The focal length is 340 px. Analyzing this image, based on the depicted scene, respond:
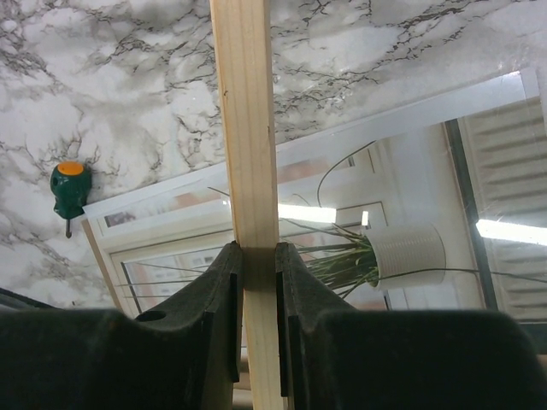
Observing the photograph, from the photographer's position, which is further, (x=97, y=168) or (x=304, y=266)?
(x=97, y=168)

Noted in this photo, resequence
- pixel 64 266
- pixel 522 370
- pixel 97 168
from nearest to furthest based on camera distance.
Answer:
pixel 522 370 < pixel 97 168 < pixel 64 266

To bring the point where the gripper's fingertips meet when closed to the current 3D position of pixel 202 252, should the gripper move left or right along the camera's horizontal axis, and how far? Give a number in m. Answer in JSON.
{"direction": "left", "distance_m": 0.060}

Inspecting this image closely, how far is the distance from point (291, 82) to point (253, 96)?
0.428 feet

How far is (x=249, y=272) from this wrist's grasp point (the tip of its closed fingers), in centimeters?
1.3

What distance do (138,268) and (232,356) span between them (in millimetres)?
293

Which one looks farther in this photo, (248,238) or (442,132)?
(442,132)

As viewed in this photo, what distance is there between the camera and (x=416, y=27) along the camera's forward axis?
19.8 centimetres

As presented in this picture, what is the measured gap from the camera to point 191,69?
0.267m

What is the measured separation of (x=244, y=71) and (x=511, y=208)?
179mm

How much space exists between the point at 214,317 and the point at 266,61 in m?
0.085

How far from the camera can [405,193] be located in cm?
22.0

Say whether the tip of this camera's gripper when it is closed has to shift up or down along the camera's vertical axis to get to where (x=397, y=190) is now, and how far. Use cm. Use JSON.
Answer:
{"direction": "up", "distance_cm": 3.0}

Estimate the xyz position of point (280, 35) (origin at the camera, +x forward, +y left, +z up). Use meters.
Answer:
(0.231, -0.003, 0.119)

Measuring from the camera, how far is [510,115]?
18.7 centimetres

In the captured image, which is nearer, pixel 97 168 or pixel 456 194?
pixel 456 194

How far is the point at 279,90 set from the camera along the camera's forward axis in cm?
24.2

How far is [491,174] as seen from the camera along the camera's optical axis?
0.197 meters

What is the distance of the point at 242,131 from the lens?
120mm

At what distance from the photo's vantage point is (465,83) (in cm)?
19.4

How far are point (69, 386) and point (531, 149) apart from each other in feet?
0.758

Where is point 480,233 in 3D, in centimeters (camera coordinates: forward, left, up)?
(20.7, -12.8, -1.7)

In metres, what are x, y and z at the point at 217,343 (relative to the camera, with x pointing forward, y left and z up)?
(0.065, 0.011, -0.027)

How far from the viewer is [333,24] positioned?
0.707ft

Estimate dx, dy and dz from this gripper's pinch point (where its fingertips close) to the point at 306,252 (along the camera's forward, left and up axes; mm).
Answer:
(111, -30, -16)

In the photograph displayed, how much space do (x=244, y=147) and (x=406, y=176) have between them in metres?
0.135

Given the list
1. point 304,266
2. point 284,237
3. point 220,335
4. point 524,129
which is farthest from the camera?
point 284,237
